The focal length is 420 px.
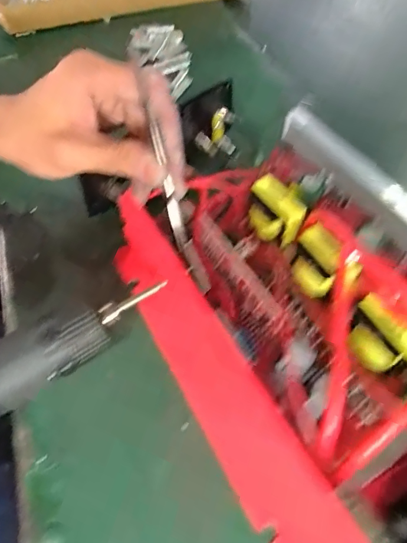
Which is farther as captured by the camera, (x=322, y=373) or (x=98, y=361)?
(x=98, y=361)

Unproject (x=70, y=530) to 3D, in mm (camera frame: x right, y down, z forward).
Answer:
(-64, 117, 225)

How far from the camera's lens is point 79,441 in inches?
9.47

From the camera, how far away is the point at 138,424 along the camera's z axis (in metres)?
0.244

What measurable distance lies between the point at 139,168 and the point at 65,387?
129mm

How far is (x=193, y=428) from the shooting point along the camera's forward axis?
245mm

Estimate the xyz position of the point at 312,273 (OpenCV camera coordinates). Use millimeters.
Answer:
(57, -2, 236)

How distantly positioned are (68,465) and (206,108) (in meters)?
0.240

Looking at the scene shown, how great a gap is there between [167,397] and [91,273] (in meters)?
0.093

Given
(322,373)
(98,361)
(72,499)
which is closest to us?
(322,373)

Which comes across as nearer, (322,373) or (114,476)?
(322,373)

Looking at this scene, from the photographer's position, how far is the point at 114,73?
0.213 metres

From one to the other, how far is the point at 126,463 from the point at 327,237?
15.6cm

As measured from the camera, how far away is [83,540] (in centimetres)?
22.3

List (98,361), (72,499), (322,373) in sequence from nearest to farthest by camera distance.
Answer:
(322,373) < (72,499) < (98,361)

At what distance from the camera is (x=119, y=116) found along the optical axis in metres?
0.247

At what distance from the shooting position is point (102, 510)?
229 mm

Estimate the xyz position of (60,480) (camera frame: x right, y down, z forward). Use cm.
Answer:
(-7.3, 10.1, 23.3)

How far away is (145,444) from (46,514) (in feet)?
0.179

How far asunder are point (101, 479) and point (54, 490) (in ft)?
0.076

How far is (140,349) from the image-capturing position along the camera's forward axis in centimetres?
26.0

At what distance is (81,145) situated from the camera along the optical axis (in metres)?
0.227
